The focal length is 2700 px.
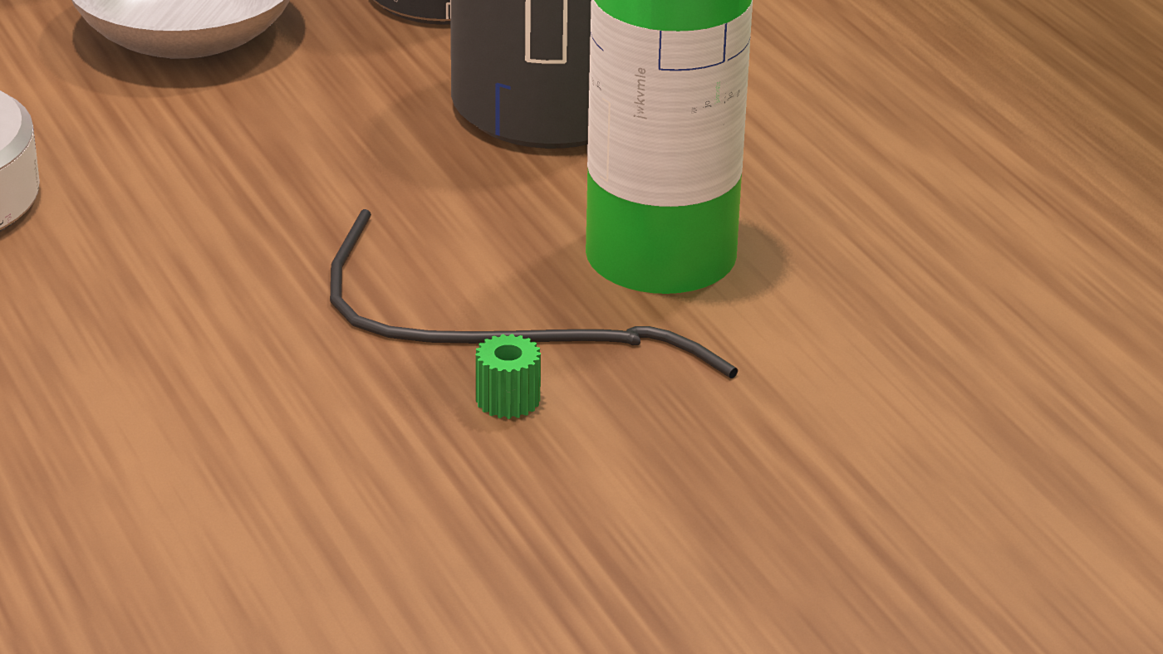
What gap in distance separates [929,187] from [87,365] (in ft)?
1.160

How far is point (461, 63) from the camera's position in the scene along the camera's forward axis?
44.41 inches

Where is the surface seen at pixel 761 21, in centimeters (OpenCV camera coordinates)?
(8.2, -14.0, 122.9)

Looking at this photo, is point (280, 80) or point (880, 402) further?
point (280, 80)

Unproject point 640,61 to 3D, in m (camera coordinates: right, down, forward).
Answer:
(0.021, -0.098, 0.989)

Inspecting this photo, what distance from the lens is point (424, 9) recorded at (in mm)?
1213

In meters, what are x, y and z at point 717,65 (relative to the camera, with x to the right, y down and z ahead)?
(0.050, -0.096, 0.993)

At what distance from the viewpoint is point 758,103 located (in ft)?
3.830

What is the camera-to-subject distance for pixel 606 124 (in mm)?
1014

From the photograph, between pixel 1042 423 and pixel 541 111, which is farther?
pixel 541 111

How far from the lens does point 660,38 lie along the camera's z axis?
0.981 meters

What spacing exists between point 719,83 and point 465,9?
6.09 inches

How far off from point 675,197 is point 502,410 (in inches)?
4.39

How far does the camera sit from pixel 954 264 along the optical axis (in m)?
1.065

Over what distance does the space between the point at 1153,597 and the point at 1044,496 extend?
61mm

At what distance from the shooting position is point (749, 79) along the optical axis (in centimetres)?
118.5

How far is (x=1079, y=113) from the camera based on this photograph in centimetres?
116.5

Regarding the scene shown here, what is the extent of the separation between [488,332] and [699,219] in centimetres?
9.2

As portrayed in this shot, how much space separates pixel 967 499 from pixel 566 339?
0.549ft

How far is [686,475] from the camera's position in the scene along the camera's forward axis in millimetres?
950
